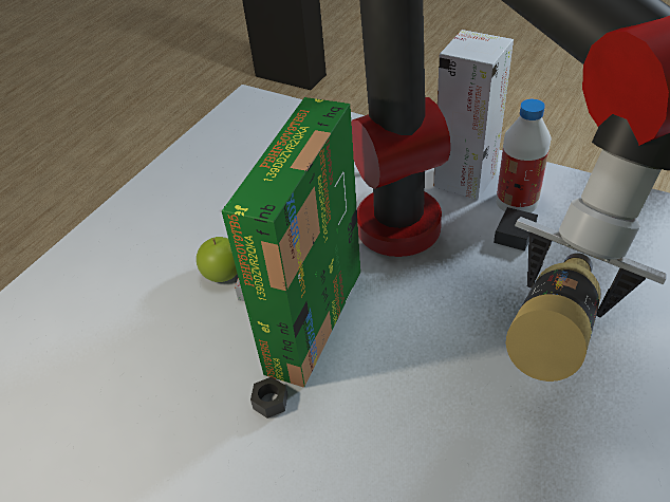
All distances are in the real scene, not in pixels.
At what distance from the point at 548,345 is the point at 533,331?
0.052 ft

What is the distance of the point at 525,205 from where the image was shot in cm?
96.3

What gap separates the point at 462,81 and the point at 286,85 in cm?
174.9

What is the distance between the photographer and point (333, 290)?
81.5cm

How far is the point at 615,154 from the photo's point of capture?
552 mm

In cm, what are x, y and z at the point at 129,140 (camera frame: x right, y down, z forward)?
(-74.1, -40.0, 237.1)

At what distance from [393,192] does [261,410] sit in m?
0.330

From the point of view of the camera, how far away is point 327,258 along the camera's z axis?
76.6 centimetres

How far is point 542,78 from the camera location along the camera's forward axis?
2439 mm

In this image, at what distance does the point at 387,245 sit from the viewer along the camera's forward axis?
91.7 centimetres

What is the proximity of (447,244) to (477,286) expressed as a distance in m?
0.087

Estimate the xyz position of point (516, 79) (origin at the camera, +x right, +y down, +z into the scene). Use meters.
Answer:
(0.652, -0.616, 2.448)

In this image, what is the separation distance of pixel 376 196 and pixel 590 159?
55.65 inches

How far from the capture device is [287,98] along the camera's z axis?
1244 millimetres

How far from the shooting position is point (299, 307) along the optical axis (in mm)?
713

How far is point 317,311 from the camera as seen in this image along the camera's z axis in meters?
0.775

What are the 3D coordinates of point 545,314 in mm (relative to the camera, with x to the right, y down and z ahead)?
(163, 49, 523)

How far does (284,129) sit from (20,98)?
2341 millimetres
